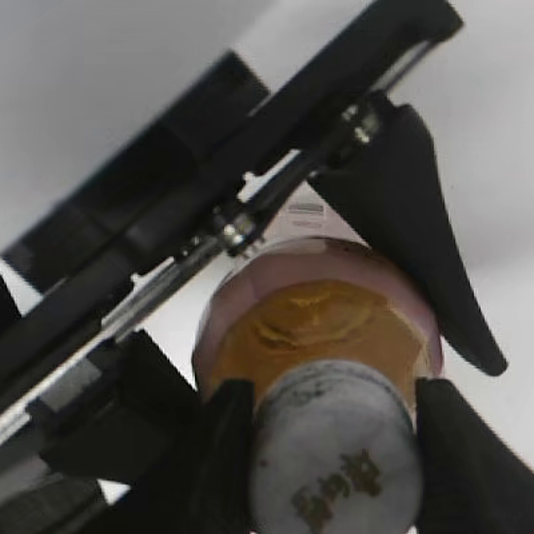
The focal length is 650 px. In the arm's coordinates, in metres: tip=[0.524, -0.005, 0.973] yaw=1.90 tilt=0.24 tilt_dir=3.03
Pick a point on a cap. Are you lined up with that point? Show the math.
Cap: at (337, 465)
Where the gripper would land: (337, 433)
Error right in the image ≈ -0.002 m
Error up in the image ≈ 0.005 m (measured in the arm's xy plane; from this camera angle, the point appears below the landing spot)
Image right, in the arm's axes = (cos(yaw), sin(yaw)) = (cos(1.90), sin(1.90)) = (-0.323, 0.946)
Image up, in the arm's axes = (-sin(yaw), cos(yaw)) = (-0.946, -0.323)
Move = error right × image right + error up × image up = -0.002 × (-0.323, 0.946) + 0.005 × (-0.946, -0.323) = (-0.004, -0.004) m
New position = tip + move = (0.524, -0.005) + (-0.004, -0.004) = (0.520, -0.009) m
Length of the move = √((-0.004)² + (-0.004)²) = 0.006 m
Lined up (within 0.02 m)? 0.006 < 0.02, so yes
